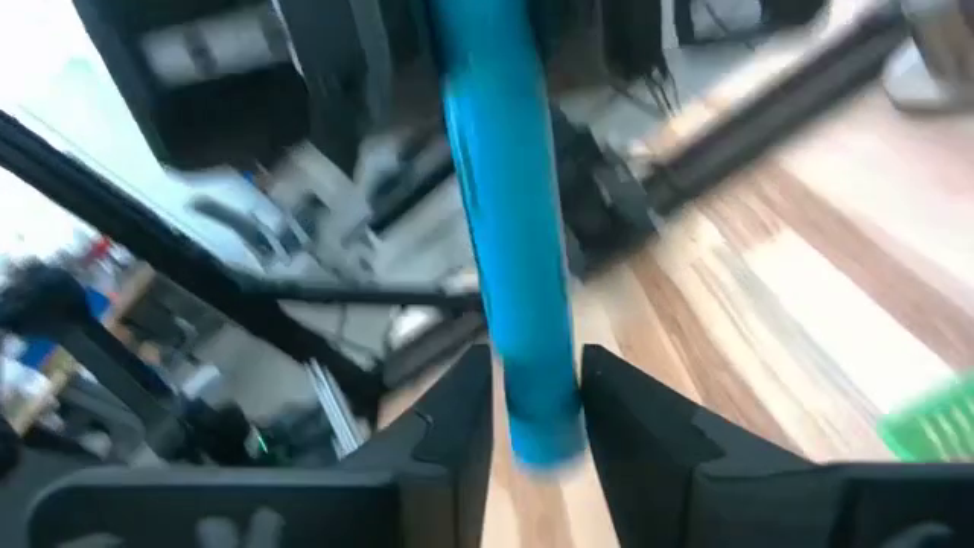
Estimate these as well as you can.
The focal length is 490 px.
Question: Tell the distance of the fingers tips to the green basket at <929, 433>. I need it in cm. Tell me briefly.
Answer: Roughly 24.2 cm.

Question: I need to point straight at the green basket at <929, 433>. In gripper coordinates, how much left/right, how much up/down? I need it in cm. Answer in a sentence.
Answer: The sideways and vertical offset from the gripper's axis to the green basket at <929, 433> is 19.9 cm right and 9.6 cm down.

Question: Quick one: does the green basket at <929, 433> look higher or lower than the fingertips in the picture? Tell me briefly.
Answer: The green basket at <929, 433> is lower in the picture.

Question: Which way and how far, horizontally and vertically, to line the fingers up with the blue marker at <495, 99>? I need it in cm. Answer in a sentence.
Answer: The offset is 1.0 cm left and 5.4 cm up.

